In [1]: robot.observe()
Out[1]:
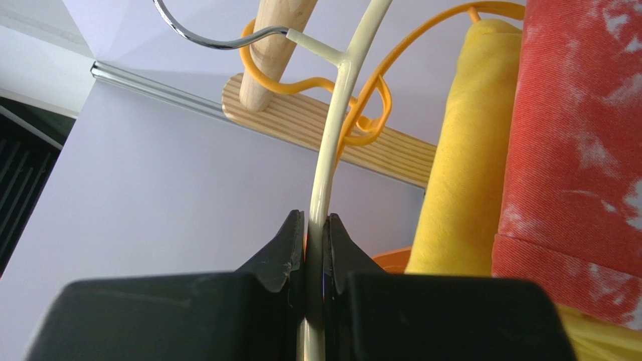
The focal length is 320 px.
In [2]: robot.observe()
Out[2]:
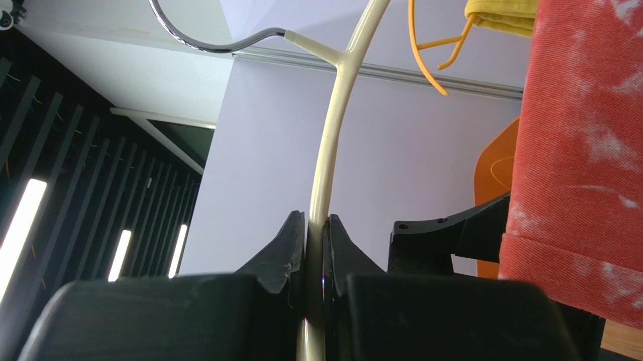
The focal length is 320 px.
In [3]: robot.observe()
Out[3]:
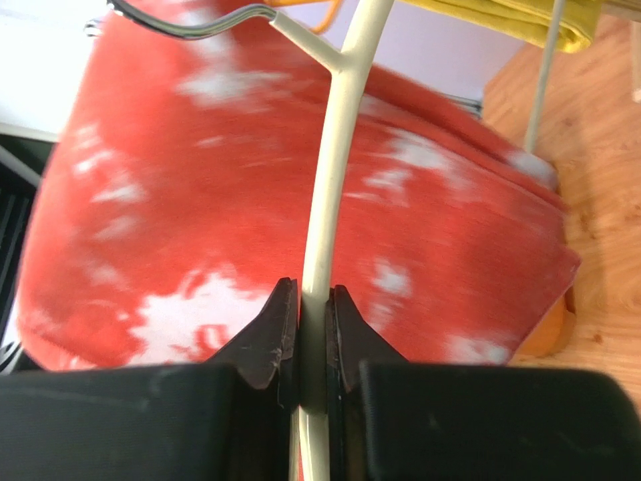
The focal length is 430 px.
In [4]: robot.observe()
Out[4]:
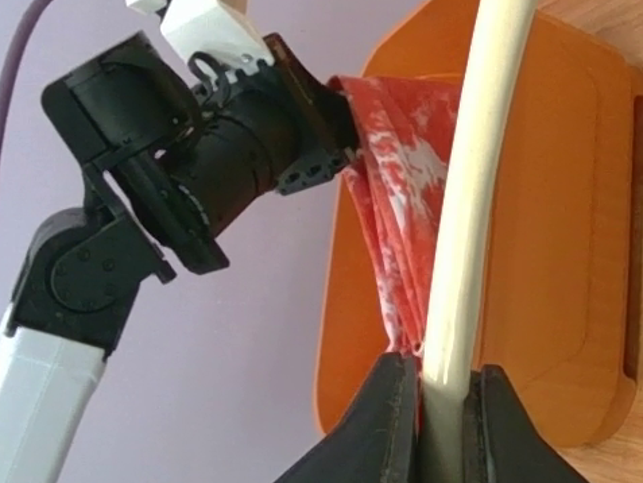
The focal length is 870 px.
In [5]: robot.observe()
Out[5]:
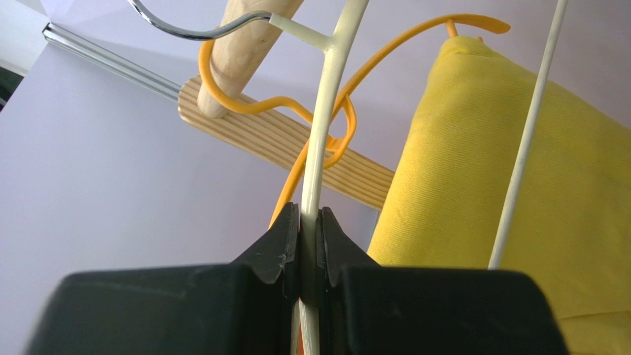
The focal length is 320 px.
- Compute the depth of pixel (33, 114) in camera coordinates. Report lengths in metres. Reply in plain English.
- I'd estimate 0.683 m.
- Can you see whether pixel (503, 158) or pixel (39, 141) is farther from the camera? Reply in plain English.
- pixel (39, 141)
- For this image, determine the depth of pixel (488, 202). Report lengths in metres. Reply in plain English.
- That's 0.236 m.
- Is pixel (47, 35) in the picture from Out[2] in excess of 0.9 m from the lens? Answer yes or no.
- yes
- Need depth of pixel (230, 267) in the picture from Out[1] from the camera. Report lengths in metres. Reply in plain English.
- I'd say 0.812 m.
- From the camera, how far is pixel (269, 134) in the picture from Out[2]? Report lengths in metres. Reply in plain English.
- Depth: 1.000 m.
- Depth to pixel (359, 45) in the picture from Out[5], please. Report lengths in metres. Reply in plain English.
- The camera is 0.472 m from pixel (359, 45) in the picture from Out[5].
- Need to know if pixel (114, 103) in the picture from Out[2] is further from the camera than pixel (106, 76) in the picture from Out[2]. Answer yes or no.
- yes
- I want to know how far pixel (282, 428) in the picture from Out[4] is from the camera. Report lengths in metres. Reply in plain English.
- I'd say 0.940 m.
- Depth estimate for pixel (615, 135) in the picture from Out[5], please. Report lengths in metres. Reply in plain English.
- Roughly 0.276 m from the viewpoint.
